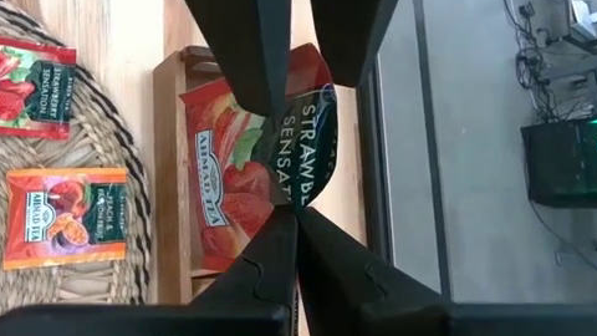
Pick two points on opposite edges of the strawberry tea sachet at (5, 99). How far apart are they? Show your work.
Physical span ≈ 6.5 cm
Edges: (1, 134), (12, 40)
Span in pixels = sqrt((12 - 1)^2 + (134 - 40)^2) = 95 px
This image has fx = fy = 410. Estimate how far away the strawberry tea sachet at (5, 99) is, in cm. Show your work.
Depth = focal length * physical span / span in pixels = 410 * 6.5 / 95 = 28.1 cm
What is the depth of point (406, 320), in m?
0.04
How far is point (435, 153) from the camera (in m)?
1.94
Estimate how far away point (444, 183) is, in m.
1.95
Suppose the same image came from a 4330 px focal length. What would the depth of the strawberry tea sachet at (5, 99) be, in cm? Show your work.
Depth = focal length * physical span / span in pixels = 4330 * 6.5 / 95 = 296.3 cm
